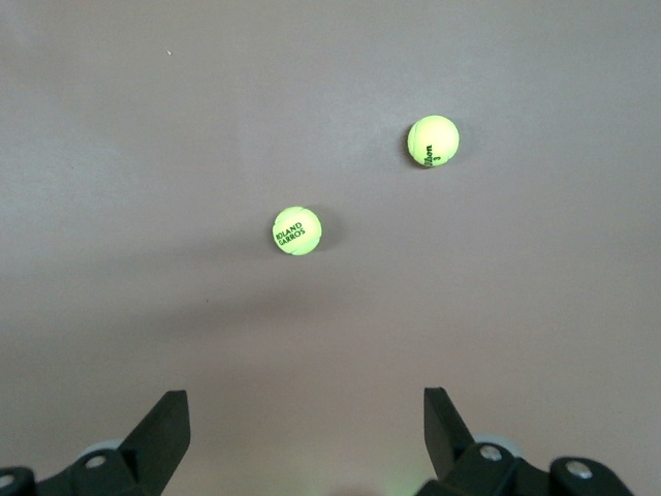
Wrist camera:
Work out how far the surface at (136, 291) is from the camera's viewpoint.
about 62 centimetres
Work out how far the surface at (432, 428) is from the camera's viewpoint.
about 14 centimetres
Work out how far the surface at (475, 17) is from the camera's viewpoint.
about 55 centimetres
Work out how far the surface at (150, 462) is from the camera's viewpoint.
about 12 centimetres
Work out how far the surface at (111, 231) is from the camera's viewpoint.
about 60 centimetres
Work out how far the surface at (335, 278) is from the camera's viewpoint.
about 62 centimetres
